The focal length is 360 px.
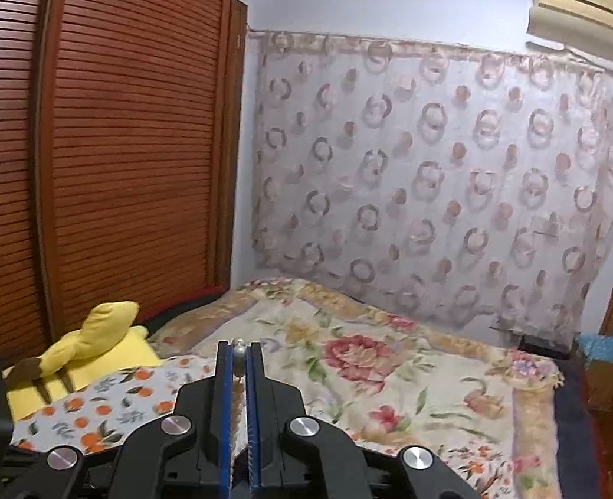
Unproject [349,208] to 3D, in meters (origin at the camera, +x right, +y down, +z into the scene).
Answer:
(0.261, -0.242, 2.169)

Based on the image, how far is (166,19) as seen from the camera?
0.917 meters

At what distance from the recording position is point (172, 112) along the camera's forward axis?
1.059m

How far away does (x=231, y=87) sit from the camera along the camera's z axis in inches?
52.22

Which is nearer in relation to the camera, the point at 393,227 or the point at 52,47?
the point at 52,47

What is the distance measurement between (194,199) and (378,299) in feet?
4.460

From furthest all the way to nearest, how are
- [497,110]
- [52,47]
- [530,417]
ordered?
[497,110], [530,417], [52,47]

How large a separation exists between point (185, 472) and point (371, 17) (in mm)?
2347

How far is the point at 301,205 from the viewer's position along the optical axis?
228.5 centimetres

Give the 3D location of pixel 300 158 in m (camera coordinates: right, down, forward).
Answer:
(-0.030, -0.563, 2.219)

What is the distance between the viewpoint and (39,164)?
66.8cm

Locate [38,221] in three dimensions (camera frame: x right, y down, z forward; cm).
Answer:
(-63.7, -7.7, 70.2)

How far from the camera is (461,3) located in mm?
1628

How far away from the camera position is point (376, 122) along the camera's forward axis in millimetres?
1994

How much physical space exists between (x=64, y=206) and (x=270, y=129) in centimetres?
167.9

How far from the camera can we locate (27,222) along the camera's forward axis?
700mm

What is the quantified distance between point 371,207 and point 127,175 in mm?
1475

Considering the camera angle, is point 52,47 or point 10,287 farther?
point 10,287

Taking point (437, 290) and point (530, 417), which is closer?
point (530, 417)

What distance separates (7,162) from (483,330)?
2323mm

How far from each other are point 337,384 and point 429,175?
4.515 feet

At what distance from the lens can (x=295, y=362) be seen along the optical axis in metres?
1.079

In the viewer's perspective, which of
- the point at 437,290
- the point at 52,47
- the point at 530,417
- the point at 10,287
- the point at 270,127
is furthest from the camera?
the point at 270,127
